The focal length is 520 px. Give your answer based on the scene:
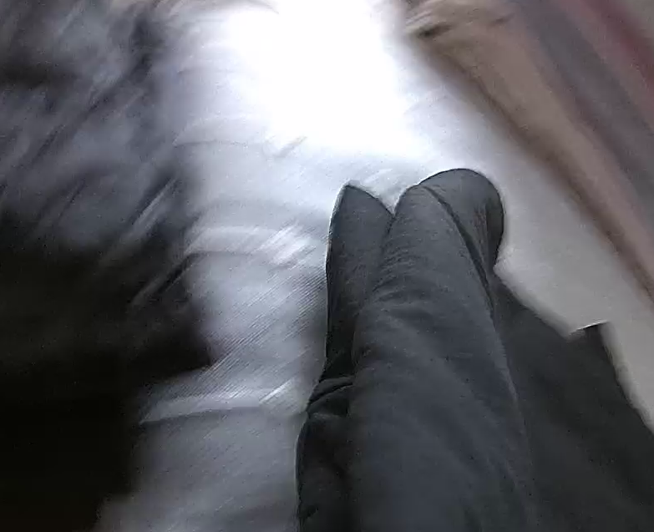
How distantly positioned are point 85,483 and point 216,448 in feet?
0.160

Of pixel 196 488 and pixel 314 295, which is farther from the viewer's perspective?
pixel 314 295

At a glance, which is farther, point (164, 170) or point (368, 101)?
point (368, 101)

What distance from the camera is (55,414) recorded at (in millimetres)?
133

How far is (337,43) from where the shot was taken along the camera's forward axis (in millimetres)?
400

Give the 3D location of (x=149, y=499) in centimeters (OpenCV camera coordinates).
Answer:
(-6.4, 7.6, 15.7)

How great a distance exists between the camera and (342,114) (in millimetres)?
328

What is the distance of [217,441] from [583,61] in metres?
0.657

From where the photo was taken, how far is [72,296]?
0.412 ft

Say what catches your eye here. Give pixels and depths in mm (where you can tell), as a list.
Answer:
- black garment [406,408]
- white bed [272,73]: 296 mm

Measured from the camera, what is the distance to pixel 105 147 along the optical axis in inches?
5.94

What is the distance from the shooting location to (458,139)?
18.66 inches

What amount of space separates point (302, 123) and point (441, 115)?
0.238 meters

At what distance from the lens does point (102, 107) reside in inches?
6.36

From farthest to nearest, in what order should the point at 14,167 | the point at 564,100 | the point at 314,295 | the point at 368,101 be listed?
1. the point at 564,100
2. the point at 368,101
3. the point at 314,295
4. the point at 14,167

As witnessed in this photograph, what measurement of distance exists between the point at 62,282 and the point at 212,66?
184mm

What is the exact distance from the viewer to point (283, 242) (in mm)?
227

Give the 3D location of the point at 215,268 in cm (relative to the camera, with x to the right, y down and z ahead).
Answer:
(-4.4, 0.0, 20.0)
